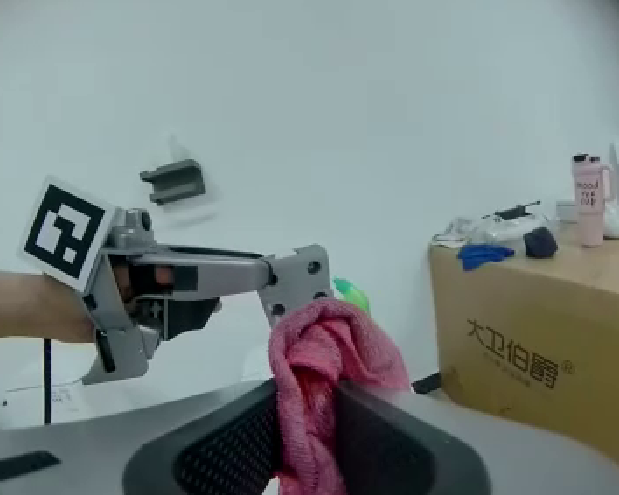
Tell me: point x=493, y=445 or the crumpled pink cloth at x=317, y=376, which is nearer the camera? point x=493, y=445
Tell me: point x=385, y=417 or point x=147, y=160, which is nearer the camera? point x=385, y=417
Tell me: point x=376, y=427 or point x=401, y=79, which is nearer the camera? point x=376, y=427
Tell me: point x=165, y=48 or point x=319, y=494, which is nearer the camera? point x=319, y=494
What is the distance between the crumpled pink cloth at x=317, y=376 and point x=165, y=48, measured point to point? about 1034 millimetres
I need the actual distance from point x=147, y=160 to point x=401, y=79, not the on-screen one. about 880 millimetres
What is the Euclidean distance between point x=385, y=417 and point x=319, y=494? about 56 millimetres
